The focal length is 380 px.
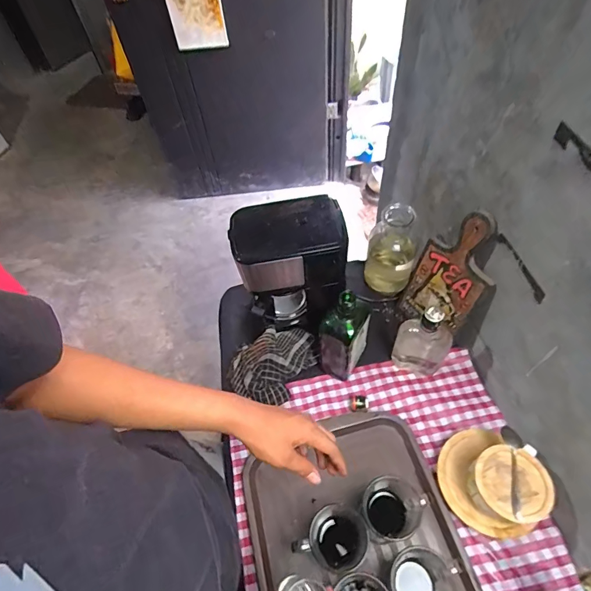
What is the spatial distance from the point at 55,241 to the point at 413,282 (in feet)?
6.829

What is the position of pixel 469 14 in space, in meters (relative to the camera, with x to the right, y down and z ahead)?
(0.268, -0.431, 0.591)

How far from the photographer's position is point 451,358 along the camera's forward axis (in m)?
0.778

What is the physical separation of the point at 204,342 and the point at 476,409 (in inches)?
47.72

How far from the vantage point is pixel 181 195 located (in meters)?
2.426

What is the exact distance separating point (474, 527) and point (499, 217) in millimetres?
475

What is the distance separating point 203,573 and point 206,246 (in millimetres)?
1876

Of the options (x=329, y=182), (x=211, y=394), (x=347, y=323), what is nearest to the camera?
(x=211, y=394)

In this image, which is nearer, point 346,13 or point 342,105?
point 346,13

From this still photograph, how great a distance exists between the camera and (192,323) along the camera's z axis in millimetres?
1812

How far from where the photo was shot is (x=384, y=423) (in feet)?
2.297

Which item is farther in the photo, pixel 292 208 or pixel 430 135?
pixel 430 135

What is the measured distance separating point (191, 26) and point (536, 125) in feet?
5.707

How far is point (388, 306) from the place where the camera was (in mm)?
859

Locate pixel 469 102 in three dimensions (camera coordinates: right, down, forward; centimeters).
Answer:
(28.6, -31.8, 63.1)

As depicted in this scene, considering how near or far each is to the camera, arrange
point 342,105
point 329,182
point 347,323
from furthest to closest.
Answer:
1. point 329,182
2. point 342,105
3. point 347,323

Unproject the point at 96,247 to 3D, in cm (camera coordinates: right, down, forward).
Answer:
(-109.9, -26.5, 212.1)

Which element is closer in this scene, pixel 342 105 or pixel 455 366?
pixel 455 366

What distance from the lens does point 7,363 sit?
28.2cm

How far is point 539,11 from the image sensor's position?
46.0 centimetres

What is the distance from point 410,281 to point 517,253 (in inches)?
9.33

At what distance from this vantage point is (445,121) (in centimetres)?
72.5

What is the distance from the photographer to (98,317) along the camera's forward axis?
180.3cm
